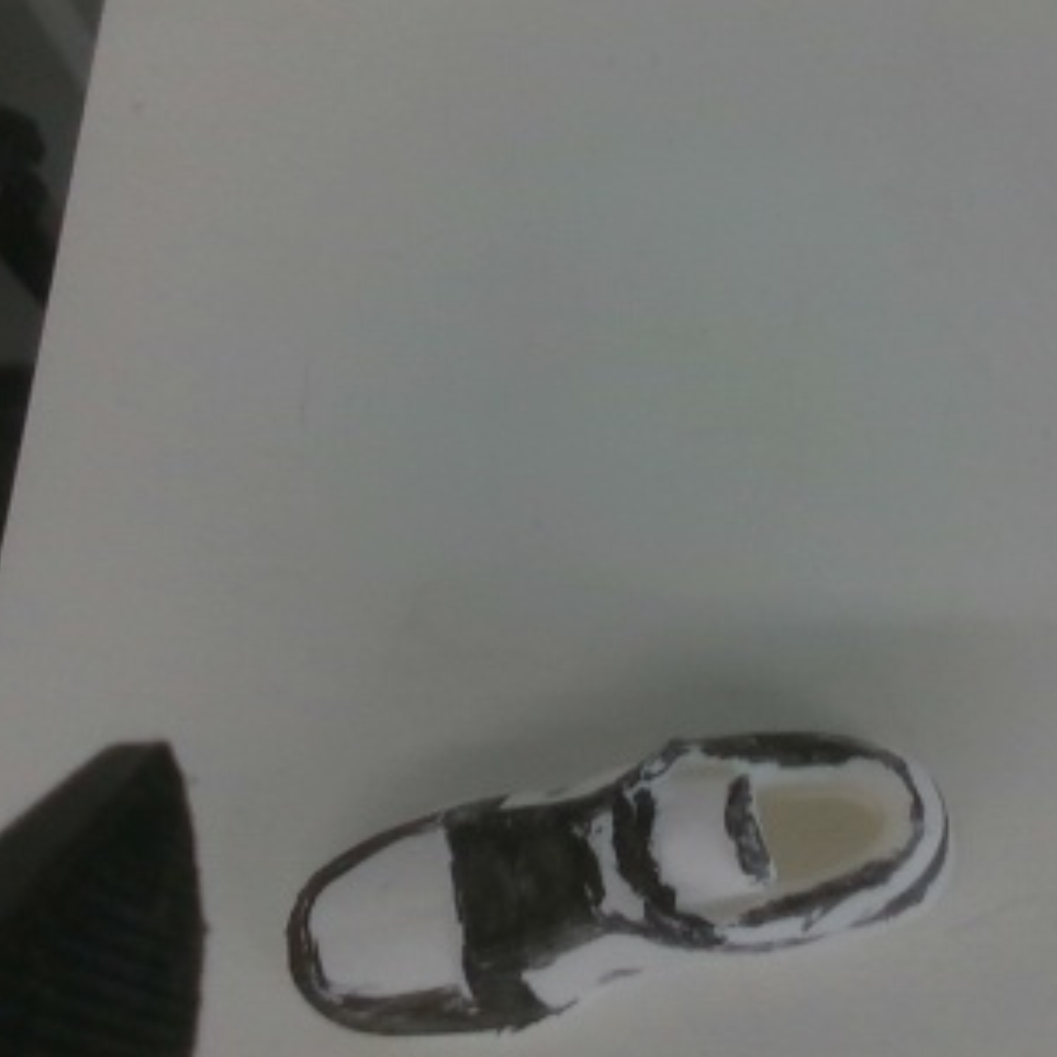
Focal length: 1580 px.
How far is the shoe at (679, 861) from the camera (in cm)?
38.2
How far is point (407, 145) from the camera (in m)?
0.522
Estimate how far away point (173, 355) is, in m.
0.492
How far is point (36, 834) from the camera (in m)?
0.099
